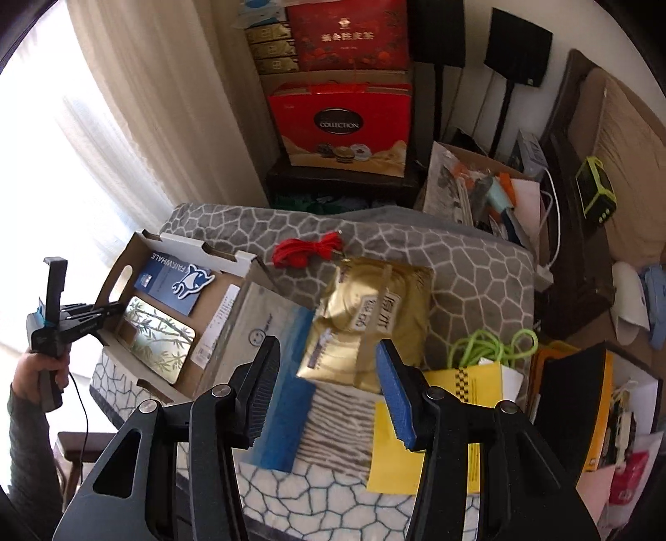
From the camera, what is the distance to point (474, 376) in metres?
0.19

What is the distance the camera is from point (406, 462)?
0.595ft

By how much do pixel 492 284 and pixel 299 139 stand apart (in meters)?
0.56

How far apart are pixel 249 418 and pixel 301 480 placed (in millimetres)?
204

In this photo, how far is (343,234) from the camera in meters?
0.33

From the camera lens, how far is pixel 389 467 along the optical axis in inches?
7.23

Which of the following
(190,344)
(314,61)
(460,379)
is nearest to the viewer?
(460,379)

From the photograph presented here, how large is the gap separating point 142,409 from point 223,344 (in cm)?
16.4

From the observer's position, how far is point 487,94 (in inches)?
22.84

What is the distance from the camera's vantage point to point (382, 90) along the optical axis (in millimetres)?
433

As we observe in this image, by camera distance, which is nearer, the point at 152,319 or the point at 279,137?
the point at 152,319

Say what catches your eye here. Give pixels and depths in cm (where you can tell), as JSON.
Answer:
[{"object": "gold foil pouch", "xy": [371, 321], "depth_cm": 20.4}, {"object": "grey blanket", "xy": [416, 249], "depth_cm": 30.3}, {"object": "green cord", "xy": [491, 346]}, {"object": "yellow booklet", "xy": [488, 387], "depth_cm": 17.5}, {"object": "red cord", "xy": [308, 251]}]

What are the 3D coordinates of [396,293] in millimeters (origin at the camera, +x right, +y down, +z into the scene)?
(59, 15, 212)

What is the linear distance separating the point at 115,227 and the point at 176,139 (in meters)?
0.24

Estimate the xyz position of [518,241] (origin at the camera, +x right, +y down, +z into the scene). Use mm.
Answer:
(447, -80, 474)

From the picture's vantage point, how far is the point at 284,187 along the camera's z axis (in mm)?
720

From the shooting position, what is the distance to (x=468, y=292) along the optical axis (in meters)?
0.27

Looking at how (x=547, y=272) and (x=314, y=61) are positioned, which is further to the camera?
(x=314, y=61)
